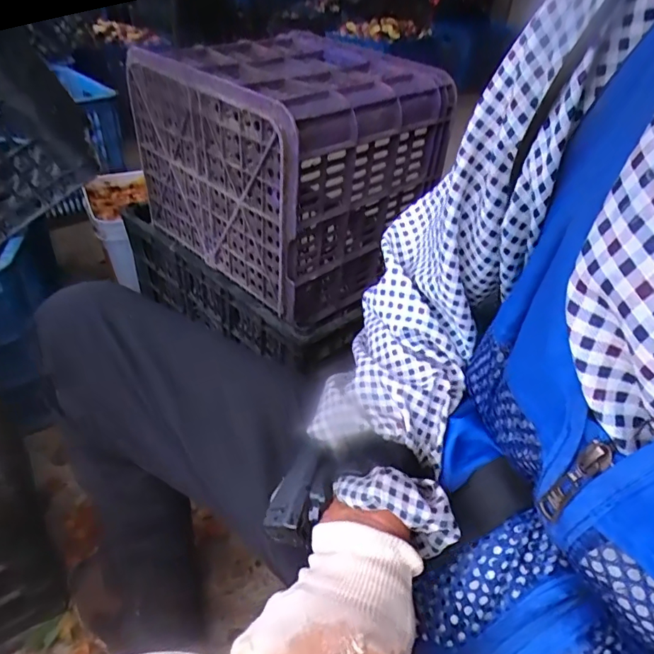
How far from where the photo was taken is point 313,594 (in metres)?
0.242

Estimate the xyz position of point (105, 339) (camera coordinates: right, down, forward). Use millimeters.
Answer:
(-187, 10, 415)

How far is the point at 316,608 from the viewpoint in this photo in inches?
9.14

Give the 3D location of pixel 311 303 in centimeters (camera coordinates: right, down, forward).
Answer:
(-2.3, -3.4, 69.7)

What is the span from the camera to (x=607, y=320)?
15.3 cm

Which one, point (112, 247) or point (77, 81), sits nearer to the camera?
point (112, 247)

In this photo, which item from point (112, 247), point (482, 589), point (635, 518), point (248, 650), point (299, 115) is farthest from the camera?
point (112, 247)

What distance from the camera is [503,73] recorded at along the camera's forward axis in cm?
25.2

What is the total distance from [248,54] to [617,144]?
0.688m

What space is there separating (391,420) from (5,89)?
0.635 m

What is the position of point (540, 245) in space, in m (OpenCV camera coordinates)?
(0.109, -0.041, 0.251)

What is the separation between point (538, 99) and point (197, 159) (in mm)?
533

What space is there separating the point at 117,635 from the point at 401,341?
0.489 metres

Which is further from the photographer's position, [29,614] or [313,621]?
[29,614]

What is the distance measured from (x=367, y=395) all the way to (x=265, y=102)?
1.267 feet

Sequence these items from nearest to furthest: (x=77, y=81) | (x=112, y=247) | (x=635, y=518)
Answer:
(x=635, y=518) → (x=112, y=247) → (x=77, y=81)

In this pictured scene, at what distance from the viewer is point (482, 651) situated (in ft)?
0.847

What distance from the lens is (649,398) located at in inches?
5.69

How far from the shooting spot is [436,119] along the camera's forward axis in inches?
27.13

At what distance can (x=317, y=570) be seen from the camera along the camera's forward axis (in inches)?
10.06

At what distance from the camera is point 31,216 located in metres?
0.698

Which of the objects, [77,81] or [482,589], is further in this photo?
[77,81]

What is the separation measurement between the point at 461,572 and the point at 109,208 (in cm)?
98.2
